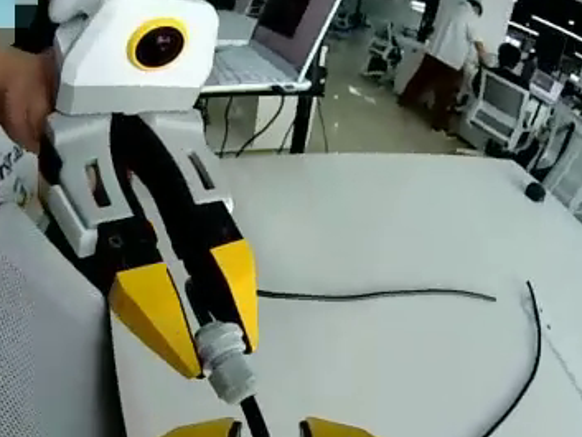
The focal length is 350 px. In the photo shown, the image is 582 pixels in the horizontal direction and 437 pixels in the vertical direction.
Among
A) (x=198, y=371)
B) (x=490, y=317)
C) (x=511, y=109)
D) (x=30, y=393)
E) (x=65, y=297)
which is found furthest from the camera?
(x=511, y=109)

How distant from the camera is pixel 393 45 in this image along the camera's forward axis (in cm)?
388.1

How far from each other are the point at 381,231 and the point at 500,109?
2538 millimetres

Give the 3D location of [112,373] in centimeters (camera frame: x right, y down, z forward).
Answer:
(-18.3, 15.8, 30.1)

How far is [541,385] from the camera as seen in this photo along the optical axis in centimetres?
35.5

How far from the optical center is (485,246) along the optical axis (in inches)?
22.65

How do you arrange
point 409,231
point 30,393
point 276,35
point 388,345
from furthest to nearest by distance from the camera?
point 276,35, point 409,231, point 388,345, point 30,393

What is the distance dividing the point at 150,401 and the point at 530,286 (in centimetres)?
60.0

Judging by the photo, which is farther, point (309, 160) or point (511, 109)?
point (511, 109)

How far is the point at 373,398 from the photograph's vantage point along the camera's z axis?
12.53 inches

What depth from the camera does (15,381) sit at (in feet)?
0.606

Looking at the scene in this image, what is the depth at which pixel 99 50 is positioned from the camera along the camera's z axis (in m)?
0.117

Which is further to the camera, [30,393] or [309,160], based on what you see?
[309,160]

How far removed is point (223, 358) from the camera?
0.390 ft

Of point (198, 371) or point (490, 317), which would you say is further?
point (490, 317)

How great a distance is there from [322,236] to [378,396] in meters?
0.245

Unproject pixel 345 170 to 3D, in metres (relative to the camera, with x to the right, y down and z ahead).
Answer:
(0.106, -0.093, 0.671)

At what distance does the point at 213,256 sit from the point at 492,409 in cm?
38.7

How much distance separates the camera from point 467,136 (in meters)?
3.057

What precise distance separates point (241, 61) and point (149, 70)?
0.575 meters

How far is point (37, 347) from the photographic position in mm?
226

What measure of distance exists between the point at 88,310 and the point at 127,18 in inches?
12.25

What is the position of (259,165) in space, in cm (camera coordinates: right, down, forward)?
(-5.6, -9.6, 62.8)
